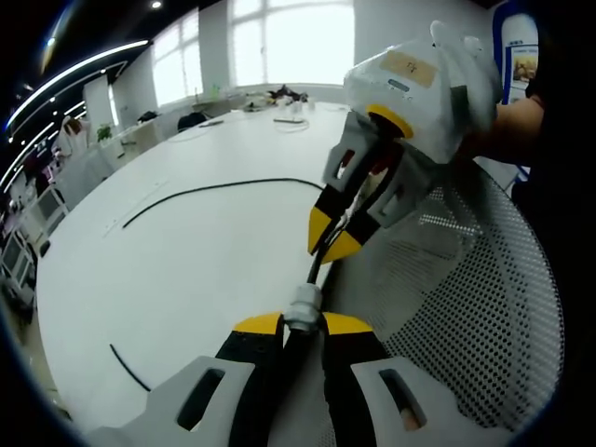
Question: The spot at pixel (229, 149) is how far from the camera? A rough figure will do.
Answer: Roughly 27 inches

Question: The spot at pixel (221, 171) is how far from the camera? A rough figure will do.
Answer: Roughly 22 inches

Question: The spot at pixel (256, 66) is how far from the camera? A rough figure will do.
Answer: Roughly 76 inches

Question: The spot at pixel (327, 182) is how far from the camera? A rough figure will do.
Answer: Roughly 7 inches

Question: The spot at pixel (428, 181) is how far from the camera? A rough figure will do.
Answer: Roughly 4 inches

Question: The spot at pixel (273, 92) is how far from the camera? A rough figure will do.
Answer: Roughly 57 inches

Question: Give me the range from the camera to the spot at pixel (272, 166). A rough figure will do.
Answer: Roughly 22 inches

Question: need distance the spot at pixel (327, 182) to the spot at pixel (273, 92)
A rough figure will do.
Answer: Roughly 68 inches

